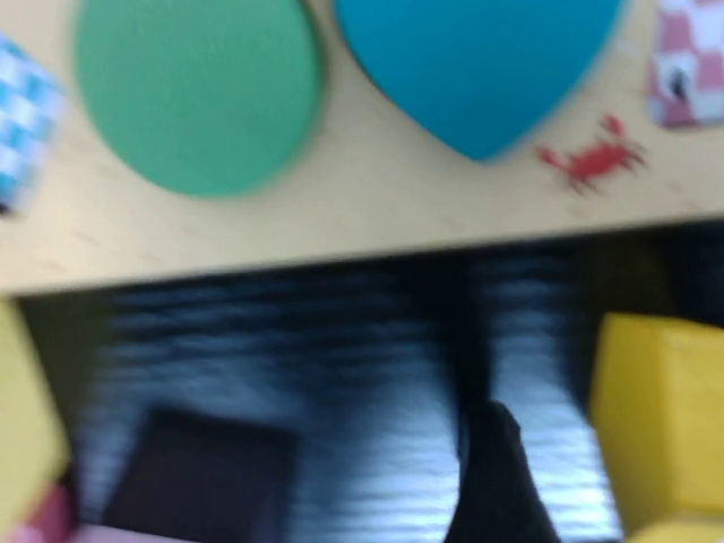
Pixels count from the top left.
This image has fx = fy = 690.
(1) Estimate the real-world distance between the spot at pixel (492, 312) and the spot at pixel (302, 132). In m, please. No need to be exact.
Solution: 0.05
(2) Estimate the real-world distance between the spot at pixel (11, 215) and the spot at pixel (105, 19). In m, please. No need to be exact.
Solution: 0.04
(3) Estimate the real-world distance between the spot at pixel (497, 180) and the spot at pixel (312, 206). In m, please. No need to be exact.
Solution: 0.03
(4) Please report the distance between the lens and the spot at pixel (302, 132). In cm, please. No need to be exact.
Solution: 9
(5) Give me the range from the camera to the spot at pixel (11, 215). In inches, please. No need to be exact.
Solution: 4
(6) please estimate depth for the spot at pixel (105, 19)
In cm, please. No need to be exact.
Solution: 9
